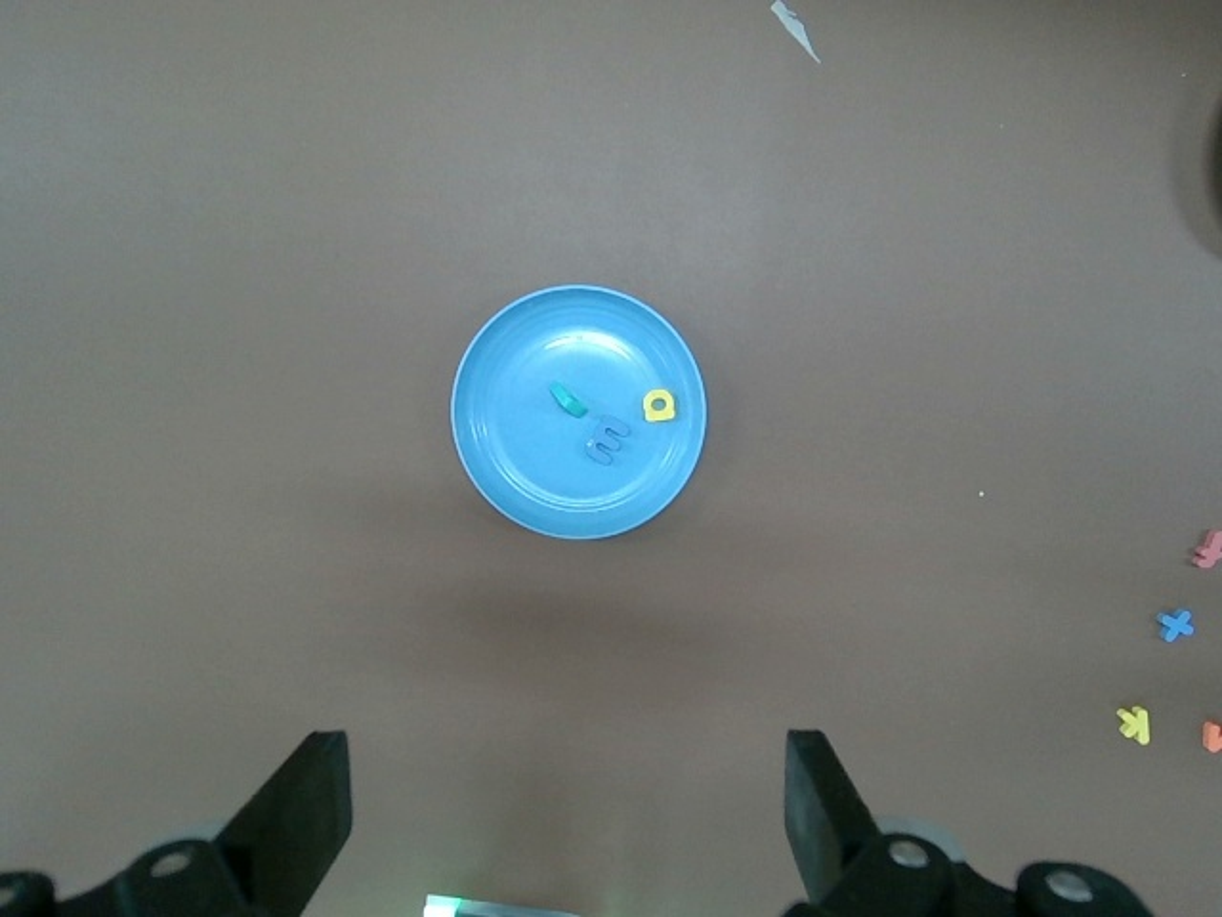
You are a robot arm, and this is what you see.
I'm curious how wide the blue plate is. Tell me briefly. Around 20 cm across.
